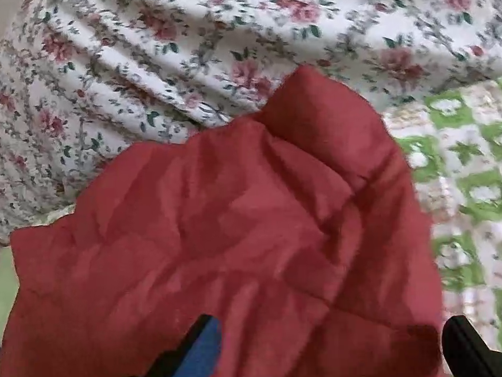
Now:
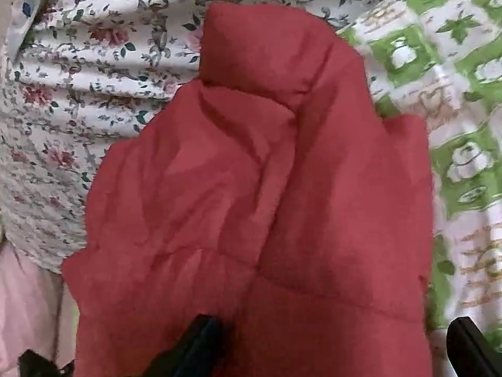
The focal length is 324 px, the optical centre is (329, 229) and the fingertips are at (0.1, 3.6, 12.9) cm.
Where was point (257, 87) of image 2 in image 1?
[325, 158]
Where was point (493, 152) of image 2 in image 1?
[471, 254]
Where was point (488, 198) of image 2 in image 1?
[464, 284]
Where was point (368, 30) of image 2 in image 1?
[393, 126]
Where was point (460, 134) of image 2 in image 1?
[449, 234]
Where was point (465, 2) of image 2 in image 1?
[475, 131]
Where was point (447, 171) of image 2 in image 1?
[435, 259]
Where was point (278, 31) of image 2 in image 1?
[355, 118]
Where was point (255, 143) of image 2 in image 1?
[319, 205]
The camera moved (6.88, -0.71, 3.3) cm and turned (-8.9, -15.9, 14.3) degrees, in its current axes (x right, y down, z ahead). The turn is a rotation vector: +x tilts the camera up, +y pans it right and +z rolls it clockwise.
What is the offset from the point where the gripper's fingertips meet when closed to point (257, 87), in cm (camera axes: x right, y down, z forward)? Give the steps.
In image 1: (325, 158)
Lens distortion: noticeable, but triangulation still works here
With the camera's turn undone = (325, 158) rotated by (8.9, 15.9, -14.3) degrees = (392, 92)
Shift in x = 392 - 257 = 135 px
Pixels from centre = 392 - 329 = 63 px
Depth = (focal length × move right - pixels from centre × move ahead) / shift = (324 × 6.88 - 63 × 3.3) / 135 = (2229.12 - 207.9) / 135 = 2021.22 / 135 = 15.0 cm
Right of the camera ≈ -3.7 cm
Down from the camera ≈ -7.2 cm
Offset = (right, down, depth) - fingertips = (-3.7, -7.2, 15.0) - (0.1, 3.6, 12.9) = (-3.8, -10.8, 2.1) cm
Would the fingertips close on that exact spot? no
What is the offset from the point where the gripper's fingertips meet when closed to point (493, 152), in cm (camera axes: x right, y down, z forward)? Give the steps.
In image 1: (471, 254)
Lens distortion: noticeable, but triangulation still works here
With the camera's turn undone = (471, 254) rotated by (8.9, 15.9, -14.3) degrees = (593, 148)
Shift in x = 593 - 493 = 100 px
Pixels from centre = 593 - 329 = 264 px
Depth = (focal length × move right - pixels from centre × move ahead) / shift = (324 × 6.88 - 264 × 3.3) / 100 = (2229.12 - 871.2) / 100 = 1357.92 / 100 = 13.6 cm
Right of the camera ≈ 7.7 cm
Down from the camera ≈ -3.6 cm
Offset = (right, down, depth) - fingertips = (7.7, -3.6, 13.6) - (0.1, 3.6, 12.9) = (7.6, -7.2, 0.7) cm
Would the fingertips close on that exact spot? no
